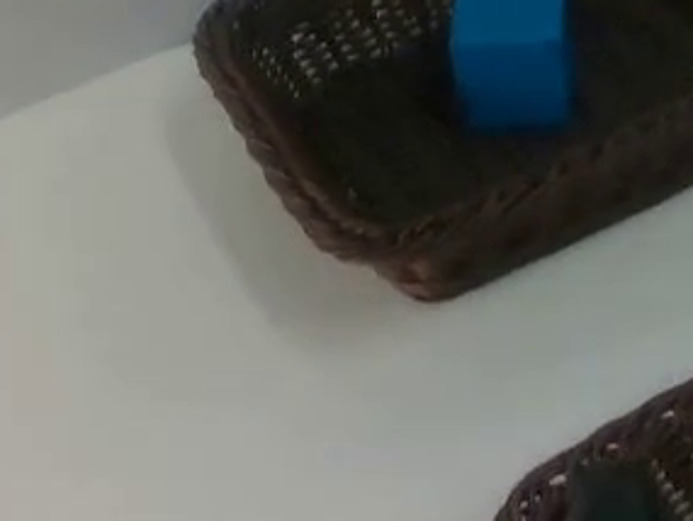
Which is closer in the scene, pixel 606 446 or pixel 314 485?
pixel 606 446

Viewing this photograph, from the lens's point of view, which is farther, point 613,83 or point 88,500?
point 613,83

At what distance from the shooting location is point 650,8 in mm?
712

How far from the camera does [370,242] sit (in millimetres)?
565

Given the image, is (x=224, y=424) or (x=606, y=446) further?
(x=224, y=424)

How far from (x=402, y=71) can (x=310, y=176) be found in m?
0.14

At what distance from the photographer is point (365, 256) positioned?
565 millimetres

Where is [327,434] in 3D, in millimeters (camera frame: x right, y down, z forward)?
(-7, 68, 600)

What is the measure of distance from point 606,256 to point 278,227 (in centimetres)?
15.0

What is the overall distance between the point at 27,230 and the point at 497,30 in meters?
0.24

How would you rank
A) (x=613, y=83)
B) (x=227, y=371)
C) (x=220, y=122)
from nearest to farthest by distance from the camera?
1. (x=227, y=371)
2. (x=613, y=83)
3. (x=220, y=122)

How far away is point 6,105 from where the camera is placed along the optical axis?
2.503 feet

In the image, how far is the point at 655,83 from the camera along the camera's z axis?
67.5 cm

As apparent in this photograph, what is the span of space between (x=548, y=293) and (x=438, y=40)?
0.516 ft

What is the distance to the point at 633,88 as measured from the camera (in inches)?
26.57

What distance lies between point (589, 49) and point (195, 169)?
195 millimetres

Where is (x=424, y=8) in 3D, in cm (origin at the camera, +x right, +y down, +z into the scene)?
(3.7, -12.1, 71.0)

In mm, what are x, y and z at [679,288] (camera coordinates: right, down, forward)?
(138, 12, 613)

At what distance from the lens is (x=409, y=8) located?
0.71 m

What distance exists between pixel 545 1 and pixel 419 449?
0.20 meters

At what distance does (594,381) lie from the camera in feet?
1.94

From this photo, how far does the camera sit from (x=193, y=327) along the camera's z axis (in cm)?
65.1

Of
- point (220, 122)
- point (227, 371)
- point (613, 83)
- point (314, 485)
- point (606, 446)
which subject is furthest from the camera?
point (220, 122)
